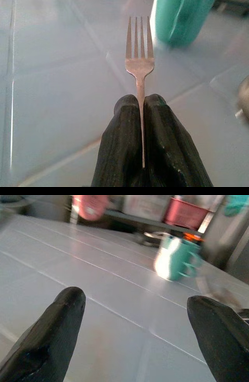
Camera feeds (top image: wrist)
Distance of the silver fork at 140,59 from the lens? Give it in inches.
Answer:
That's 5.1 in.
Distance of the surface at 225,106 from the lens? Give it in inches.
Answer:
That's 6.4 in.
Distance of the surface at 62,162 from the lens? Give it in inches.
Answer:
That's 4.1 in.
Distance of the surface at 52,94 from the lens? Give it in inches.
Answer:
That's 5.6 in.
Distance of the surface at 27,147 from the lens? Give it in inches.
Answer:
That's 4.3 in.
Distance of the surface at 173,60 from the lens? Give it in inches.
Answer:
That's 8.2 in.
